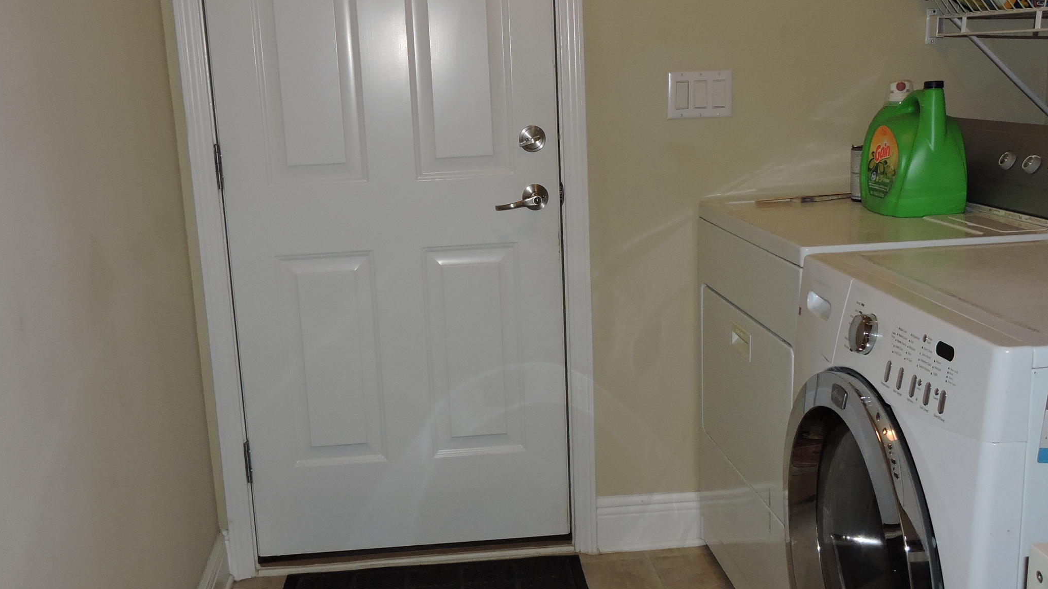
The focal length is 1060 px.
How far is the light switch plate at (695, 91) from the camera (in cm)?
260.9
